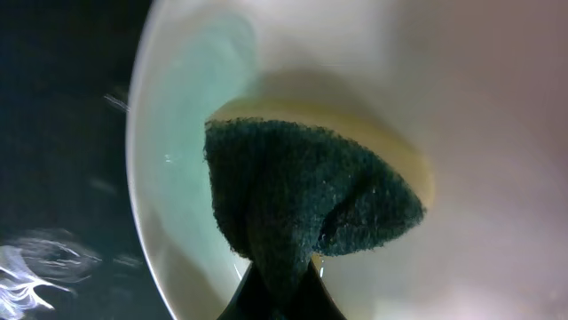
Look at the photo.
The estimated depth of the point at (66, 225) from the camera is 9.7 cm.
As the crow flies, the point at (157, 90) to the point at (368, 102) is 7.0 cm.
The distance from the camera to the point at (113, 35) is 8.8 cm.
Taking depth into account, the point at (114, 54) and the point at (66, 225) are 5.9 cm apart.
